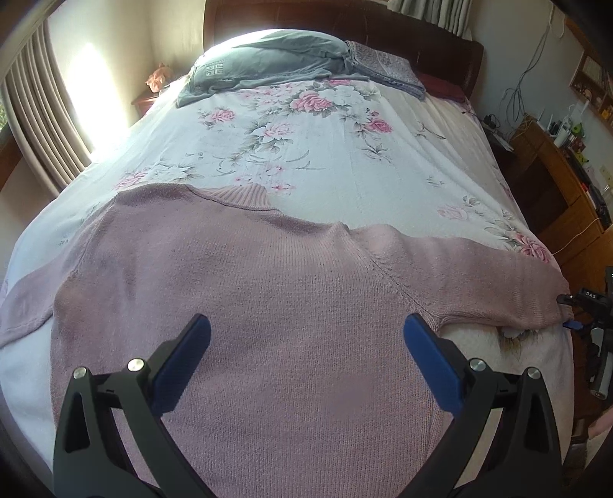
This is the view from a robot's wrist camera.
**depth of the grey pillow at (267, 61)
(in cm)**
74.7

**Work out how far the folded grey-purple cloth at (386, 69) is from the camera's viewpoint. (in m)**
0.890

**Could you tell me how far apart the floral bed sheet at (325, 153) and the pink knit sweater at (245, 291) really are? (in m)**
0.463

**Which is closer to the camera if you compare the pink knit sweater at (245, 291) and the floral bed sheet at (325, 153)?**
pink knit sweater

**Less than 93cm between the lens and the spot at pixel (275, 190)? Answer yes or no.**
Yes.

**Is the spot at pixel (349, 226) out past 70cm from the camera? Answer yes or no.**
No.

